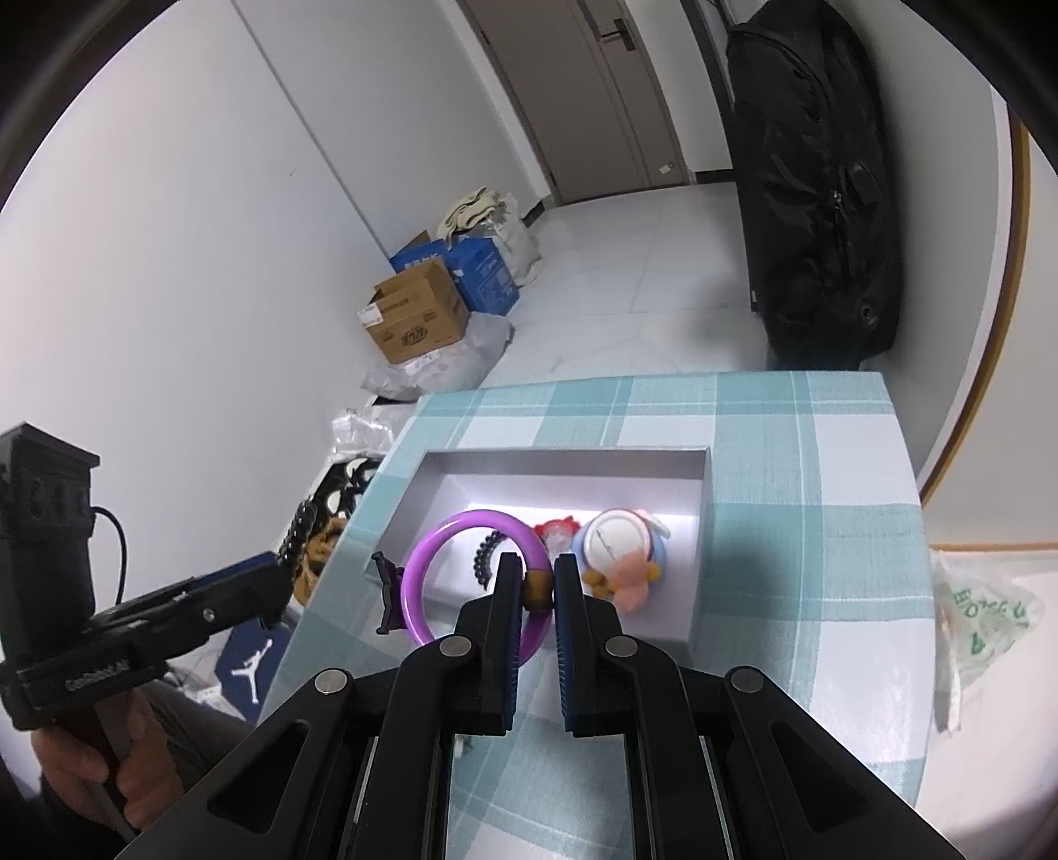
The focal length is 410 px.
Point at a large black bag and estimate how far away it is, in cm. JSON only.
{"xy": [813, 174], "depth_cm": 22.6}
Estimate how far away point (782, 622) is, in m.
0.170
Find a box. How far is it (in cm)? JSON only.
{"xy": [416, 311], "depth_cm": 106.7}
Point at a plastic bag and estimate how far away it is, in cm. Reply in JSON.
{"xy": [461, 365], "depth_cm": 110.9}
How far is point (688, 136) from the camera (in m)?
1.579
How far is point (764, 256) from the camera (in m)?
0.361
